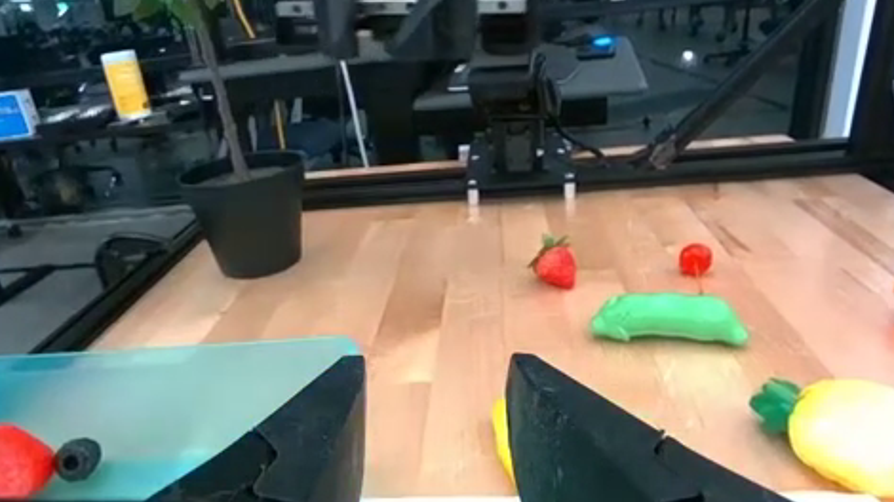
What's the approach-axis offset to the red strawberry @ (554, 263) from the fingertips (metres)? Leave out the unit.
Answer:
0.374
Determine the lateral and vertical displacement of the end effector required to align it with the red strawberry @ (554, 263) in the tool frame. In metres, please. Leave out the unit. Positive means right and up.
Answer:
[0.125, -0.104]
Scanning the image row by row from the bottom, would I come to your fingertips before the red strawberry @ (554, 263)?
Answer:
yes
